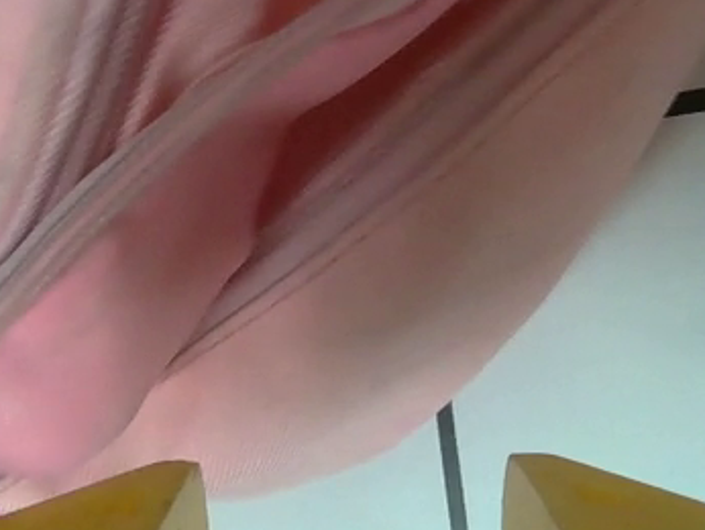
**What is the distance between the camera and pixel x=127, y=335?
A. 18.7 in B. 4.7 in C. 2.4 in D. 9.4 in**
B.

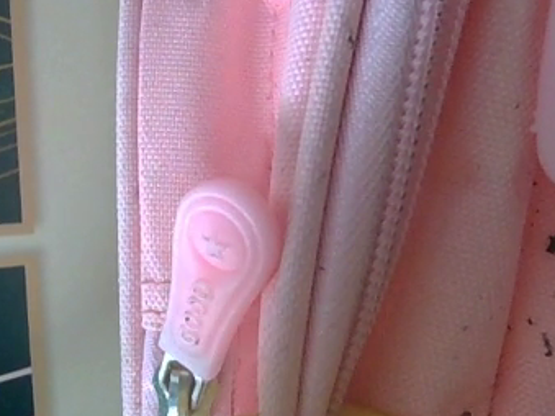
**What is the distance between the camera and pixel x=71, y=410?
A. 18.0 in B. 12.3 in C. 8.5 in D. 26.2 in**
D.

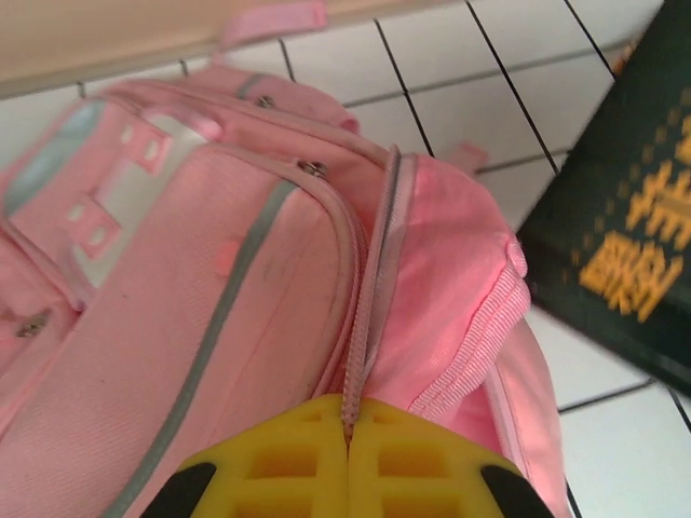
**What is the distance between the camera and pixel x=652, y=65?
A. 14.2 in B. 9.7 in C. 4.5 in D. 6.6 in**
D.

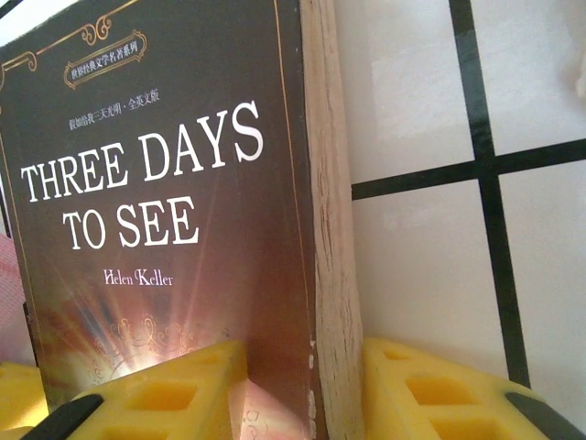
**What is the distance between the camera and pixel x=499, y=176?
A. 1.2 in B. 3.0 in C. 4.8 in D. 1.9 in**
B.

